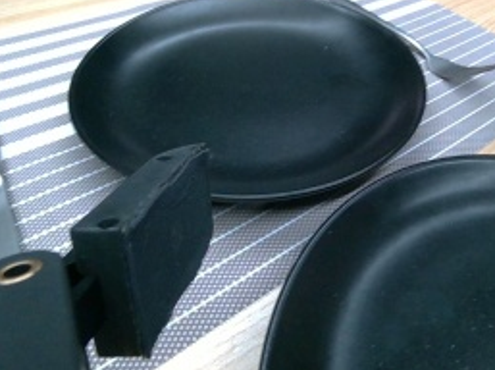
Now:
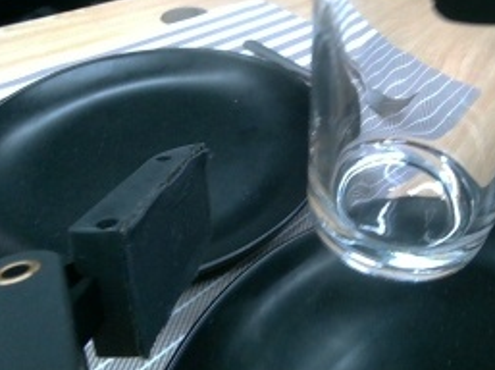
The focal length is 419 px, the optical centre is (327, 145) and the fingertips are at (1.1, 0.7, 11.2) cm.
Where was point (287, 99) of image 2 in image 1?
[377, 50]
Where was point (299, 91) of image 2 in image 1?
[388, 44]
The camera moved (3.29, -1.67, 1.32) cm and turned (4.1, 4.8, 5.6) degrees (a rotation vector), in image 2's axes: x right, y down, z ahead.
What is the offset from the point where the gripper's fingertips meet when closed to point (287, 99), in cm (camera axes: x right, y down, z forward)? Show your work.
Same point in image 1: (377, 50)
Lens distortion: small
With the camera's turn undone = (377, 50) rotated by (-4.1, -4.8, -5.6) degrees = (333, 79)
Disparity in x = 333 - 287 = 46 px
Pixels from centre = 333 - 327 = 6 px
Depth = (focal length * move right - pixels from centre * move ahead) / disparity = (419 * 3.29 - 6 * 1.32) / 46 = (1378.51 - 7.92) / 46 = 1370.59 / 46 = 29.8 cm
Right of the camera = (x - centre x) * depth / focal length = (287 - 327) * 29.8 / 419 = -2.8 cm
Down from the camera = (y - centre y) * depth / focal length = (99 - 145) * 29.8 / 419 = -3.3 cm
From the fingertips = (right, down, depth) - fingertips = (-2.8, -3.3, 29.8) - (1.1, 0.7, 11.2) = (-3.9, -4.0, 18.6) cm
Between the fingers? no
